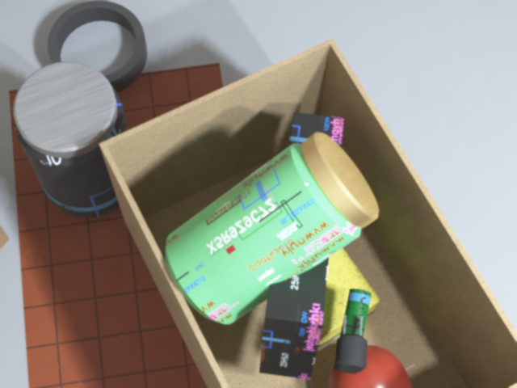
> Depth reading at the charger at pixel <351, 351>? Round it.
75 cm.
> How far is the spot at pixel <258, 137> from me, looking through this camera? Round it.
87 cm.
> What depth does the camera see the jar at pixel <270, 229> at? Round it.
67 cm.
